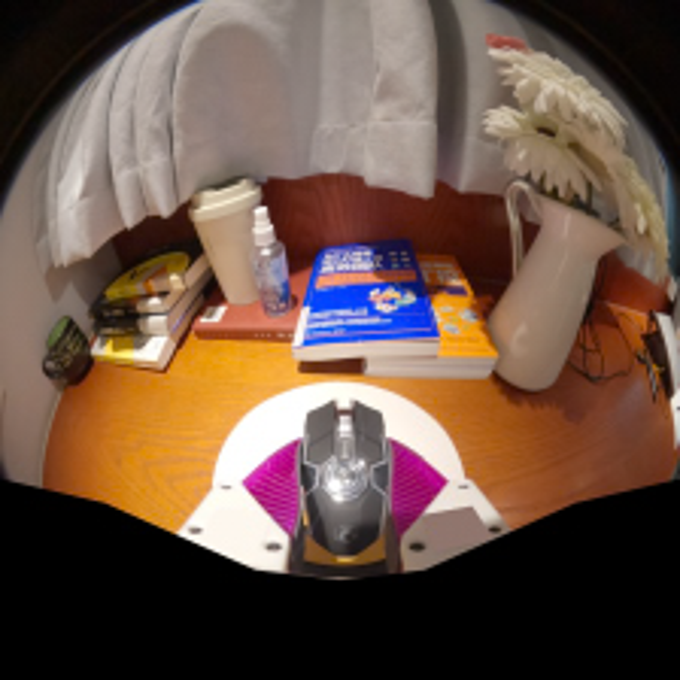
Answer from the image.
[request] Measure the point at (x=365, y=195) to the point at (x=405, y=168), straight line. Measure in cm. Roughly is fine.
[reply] 18
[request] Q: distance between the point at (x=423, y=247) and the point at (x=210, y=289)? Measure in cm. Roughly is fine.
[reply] 36
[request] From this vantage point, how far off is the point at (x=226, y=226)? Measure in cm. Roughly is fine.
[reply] 26
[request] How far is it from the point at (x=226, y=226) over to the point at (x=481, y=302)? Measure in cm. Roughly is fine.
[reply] 37
